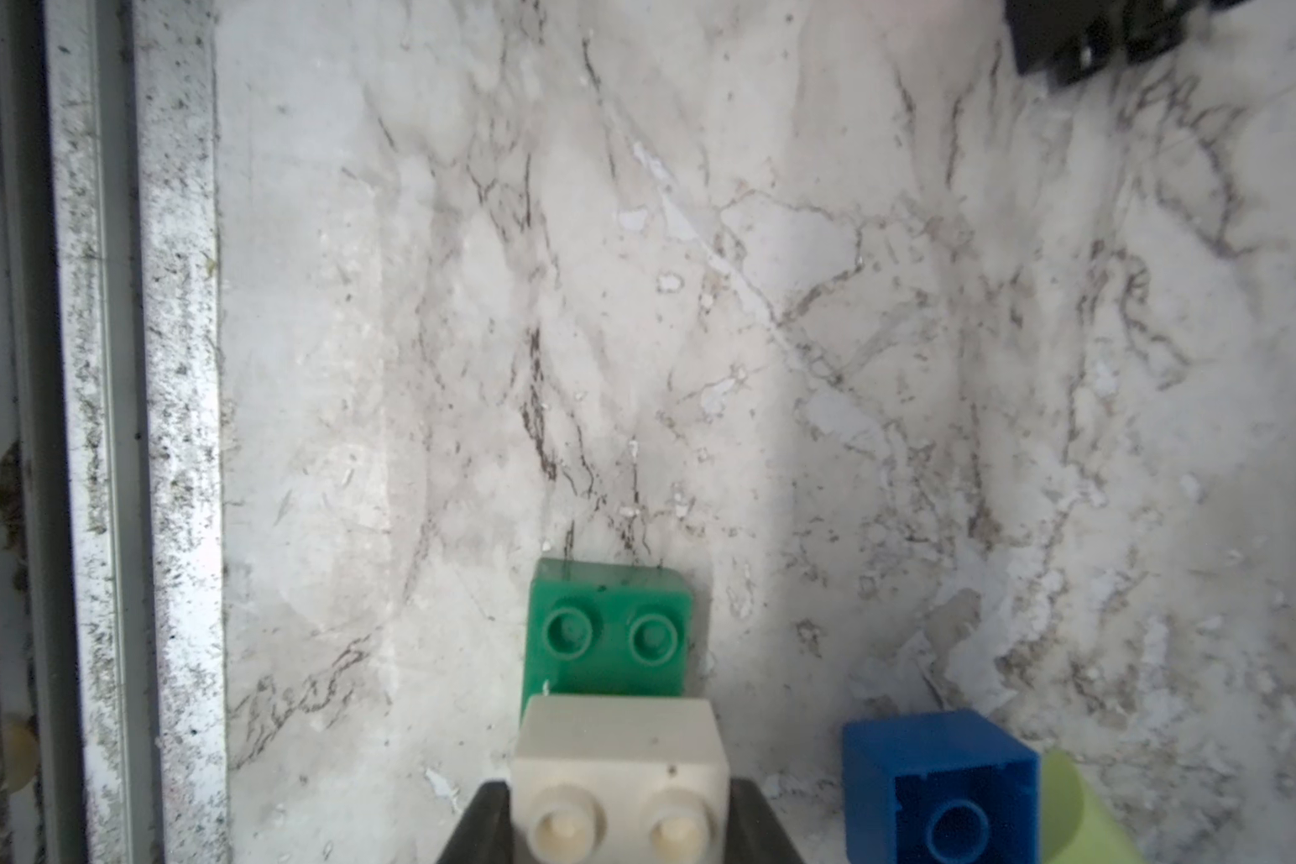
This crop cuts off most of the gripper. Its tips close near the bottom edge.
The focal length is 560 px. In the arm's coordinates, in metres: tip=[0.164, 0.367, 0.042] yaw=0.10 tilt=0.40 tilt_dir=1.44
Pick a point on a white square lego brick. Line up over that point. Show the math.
White square lego brick: at (620, 856)
Where the gripper would land: (606, 819)
Error right in the picture ≈ 0.000 m
Error up in the picture ≈ 0.004 m
Picture right, in the arm's axes = (cos(yaw), sin(yaw)) = (cos(0.10), sin(0.10)) = (0.995, 0.100)
Picture up, in the arm's axes = (-sin(yaw), cos(yaw)) = (-0.100, 0.995)
Move = error right × picture right + error up × picture up = 0.000 × (0.995, 0.100) + 0.004 × (-0.100, 0.995) = (0.000, 0.004) m
Goal = tip + move = (0.164, 0.367) + (0.000, 0.004) = (0.164, 0.371) m
Length of the move = √(0.000² + 0.004²) = 0.004 m
Lined up before the move (within 0.02 m)? 0.004 < 0.02, so yes
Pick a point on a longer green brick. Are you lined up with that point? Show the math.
Longer green brick: at (608, 634)
Where the gripper would land: (606, 819)
Error right in the picture ≈ 0.002 m
Error up in the picture ≈ 0.025 m
Picture right, in the arm's axes = (cos(yaw), sin(yaw)) = (cos(0.10), sin(0.10)) = (0.995, 0.100)
Picture up, in the arm's axes = (-sin(yaw), cos(yaw)) = (-0.100, 0.995)
Move = error right × picture right + error up × picture up = 0.002 × (0.995, 0.100) + 0.025 × (-0.100, 0.995) = (-0.001, 0.025) m
Goal = tip + move = (0.164, 0.367) + (-0.001, 0.025) = (0.163, 0.392) m
Length of the move = √((-0.001)² + 0.025²) = 0.025 m
Lined up (within 0.02 m)? 0.025 ≥ 0.02, so no
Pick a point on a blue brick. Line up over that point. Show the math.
Blue brick: at (939, 813)
Where the gripper would land: (606, 819)
Error right in the picture ≈ 0.069 m
Error up in the picture ≈ -0.010 m
Picture right, in the arm's axes = (cos(yaw), sin(yaw)) = (cos(0.10), sin(0.10)) = (0.995, 0.100)
Picture up, in the arm's axes = (-sin(yaw), cos(yaw)) = (-0.100, 0.995)
Move = error right × picture right + error up × picture up = 0.069 × (0.995, 0.100) + (-0.010) × (-0.100, 0.995) = (0.070, -0.003) m
Goal = tip + move = (0.164, 0.367) + (0.070, -0.003) = (0.234, 0.364) m
Length of the move = √(0.070² + (-0.003)²) = 0.070 m
Lined up before the move (within 0.02 m)? 0.070 ≥ 0.02, so no
